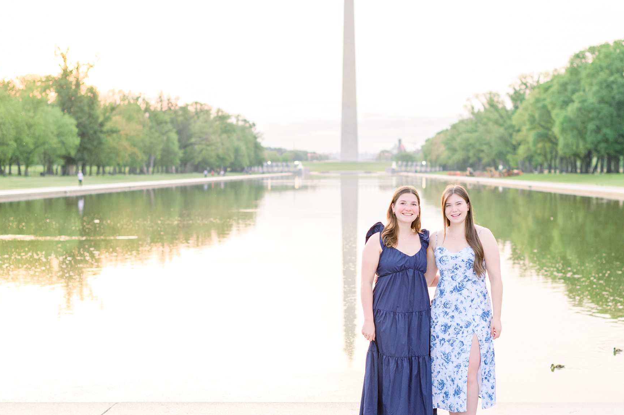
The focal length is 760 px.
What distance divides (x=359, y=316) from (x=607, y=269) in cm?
548

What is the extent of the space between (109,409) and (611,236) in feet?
50.4

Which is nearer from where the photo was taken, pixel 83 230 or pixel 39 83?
pixel 83 230

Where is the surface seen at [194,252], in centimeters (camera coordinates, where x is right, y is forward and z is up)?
(-245, 1597, -94)

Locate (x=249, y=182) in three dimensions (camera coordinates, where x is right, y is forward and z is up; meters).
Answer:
(-6.37, 78.52, 2.57)

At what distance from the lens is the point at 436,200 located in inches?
1473

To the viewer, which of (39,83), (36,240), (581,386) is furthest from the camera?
(39,83)

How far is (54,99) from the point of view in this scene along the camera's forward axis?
7841 centimetres

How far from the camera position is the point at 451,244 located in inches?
173

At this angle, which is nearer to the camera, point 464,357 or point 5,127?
point 464,357

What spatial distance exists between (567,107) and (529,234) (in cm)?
5614

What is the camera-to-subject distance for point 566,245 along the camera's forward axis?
1627 cm

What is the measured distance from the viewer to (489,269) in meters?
4.35

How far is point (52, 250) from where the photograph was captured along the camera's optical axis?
16106 mm

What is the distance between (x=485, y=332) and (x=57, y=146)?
2781 inches

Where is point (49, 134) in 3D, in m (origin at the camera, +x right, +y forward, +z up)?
(-23.43, 69.22, 6.53)

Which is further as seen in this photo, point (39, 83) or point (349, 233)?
point (39, 83)

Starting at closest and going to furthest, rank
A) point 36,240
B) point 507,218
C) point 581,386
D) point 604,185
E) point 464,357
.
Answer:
point 464,357, point 581,386, point 36,240, point 507,218, point 604,185

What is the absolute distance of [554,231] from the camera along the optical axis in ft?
63.5

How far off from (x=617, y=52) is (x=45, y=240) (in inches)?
2426

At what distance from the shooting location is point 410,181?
7763 centimetres

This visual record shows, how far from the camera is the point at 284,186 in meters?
65.6

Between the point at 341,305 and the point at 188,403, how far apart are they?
16.2 ft
